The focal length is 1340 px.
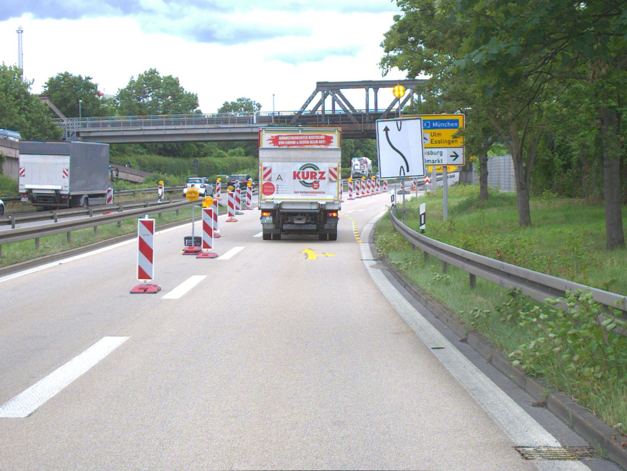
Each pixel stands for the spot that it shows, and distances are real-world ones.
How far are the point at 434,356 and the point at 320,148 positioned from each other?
22.6m

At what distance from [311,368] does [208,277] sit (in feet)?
46.3

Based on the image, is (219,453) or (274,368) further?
(274,368)

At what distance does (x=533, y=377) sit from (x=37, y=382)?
14.2ft

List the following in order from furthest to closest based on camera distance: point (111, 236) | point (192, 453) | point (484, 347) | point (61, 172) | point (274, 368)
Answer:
point (61, 172), point (111, 236), point (484, 347), point (274, 368), point (192, 453)

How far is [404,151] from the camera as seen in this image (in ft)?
119

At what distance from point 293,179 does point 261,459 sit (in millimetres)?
32509

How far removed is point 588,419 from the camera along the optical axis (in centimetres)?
931

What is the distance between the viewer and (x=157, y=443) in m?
8.85

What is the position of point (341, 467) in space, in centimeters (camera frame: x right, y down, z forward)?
(17, 139, 813)

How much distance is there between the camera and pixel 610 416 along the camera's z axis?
910 centimetres

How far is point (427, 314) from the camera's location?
1919cm

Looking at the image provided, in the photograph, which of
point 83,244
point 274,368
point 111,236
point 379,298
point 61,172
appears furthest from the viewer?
point 61,172

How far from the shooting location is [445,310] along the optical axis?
19.3m

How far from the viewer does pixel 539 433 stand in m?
9.38

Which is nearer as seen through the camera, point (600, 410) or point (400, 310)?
point (600, 410)

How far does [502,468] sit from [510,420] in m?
1.86

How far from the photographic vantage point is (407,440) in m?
9.01

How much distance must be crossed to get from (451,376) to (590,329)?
1.85 metres

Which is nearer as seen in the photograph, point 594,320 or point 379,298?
point 594,320

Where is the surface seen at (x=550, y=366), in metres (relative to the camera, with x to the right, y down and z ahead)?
(2.00, 1.10, 11.29)

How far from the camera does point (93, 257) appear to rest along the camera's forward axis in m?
33.7

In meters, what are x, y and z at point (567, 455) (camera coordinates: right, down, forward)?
(1.63, 1.40, 8.62)
